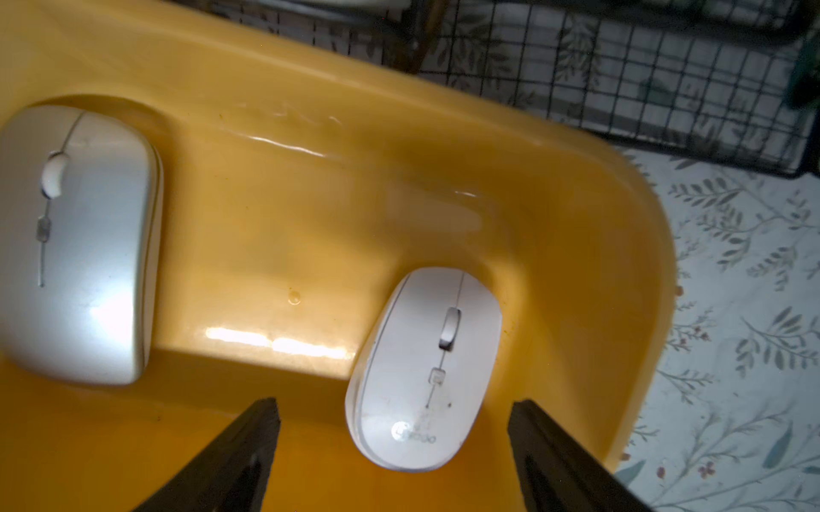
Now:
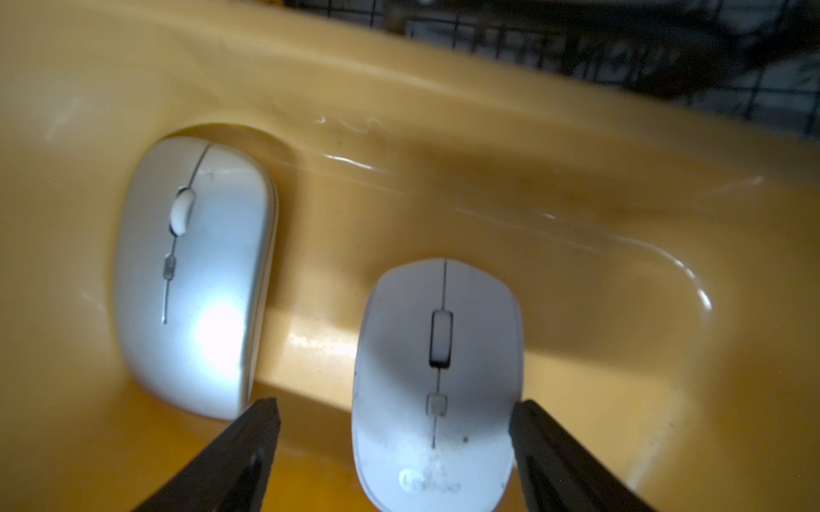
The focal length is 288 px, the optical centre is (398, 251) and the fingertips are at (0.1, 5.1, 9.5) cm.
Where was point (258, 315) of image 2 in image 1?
[148, 280]
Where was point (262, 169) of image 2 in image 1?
[144, 138]
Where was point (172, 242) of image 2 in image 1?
[45, 204]
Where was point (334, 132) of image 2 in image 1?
[217, 107]
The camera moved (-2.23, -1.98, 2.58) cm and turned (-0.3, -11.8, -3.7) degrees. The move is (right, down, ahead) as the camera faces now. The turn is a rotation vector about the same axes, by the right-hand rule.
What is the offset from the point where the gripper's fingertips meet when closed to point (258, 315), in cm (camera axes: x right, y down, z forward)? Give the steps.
Match in image 1: (148, 280)
Lens distortion: small
With the camera's turn undone = (148, 280) rotated by (0.3, 11.8, 3.7) degrees = (236, 262)
Disparity in y = 262 - 315 = -53 px
Pixels from centre = 262 - 251 = 11 px
Depth = (focal length × move down - pixels from centre × move ahead) / disparity = (288 × (-1.98) - 11 × 2.58) / (-53) = (-570.24 - 28.38) / (-53) = -598.62 / (-53) = 11.3 cm
Right of the camera = (x - centre x) × depth / focal length = (258 - 398) × 11.3 / 288 = -5.5 cm
Down from the camera = (y - centre y) × depth / focal length = (315 - 251) × 11.3 / 288 = 2.5 cm
Offset = (right, down, depth) - fingertips = (-5.5, 2.5, 11.3) - (0.1, 5.1, 9.5) = (-5.6, -2.6, 1.8) cm
Between the fingers? no
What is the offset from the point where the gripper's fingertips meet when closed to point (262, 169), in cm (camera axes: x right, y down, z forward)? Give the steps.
Match in image 1: (144, 138)
Lens distortion: small, but non-square pixels can throw off triangulation
Estimated depth ≈ 10.3 cm
Right of the camera ≈ -4.9 cm
Down from the camera ≈ -2.7 cm
Offset = (right, down, depth) - fingertips = (-4.9, -2.7, 10.3) - (0.1, 5.1, 9.5) = (-5.0, -7.8, 0.8) cm
Between the fingers? no
